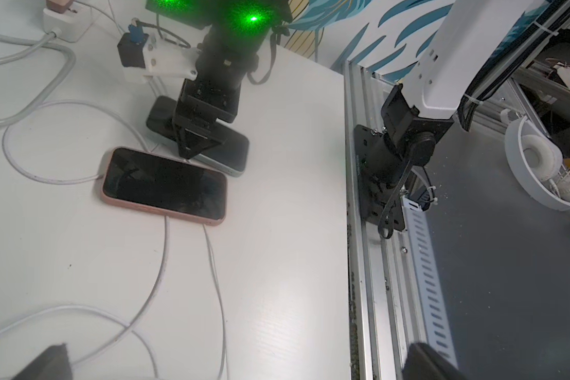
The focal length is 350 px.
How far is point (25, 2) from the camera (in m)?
0.555
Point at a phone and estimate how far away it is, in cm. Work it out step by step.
Position in the image: (152, 183)
Edges: (105, 172), (225, 201)
Apparent span = √((225 - 105)² + (201 - 172)²) = 123 px
True span ≈ 14.7 cm
Distance from the camera = focal length · true span / apparent span = 350 · 14.7 / 123 = 41.8 cm
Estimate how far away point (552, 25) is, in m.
0.649
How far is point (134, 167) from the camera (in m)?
0.421
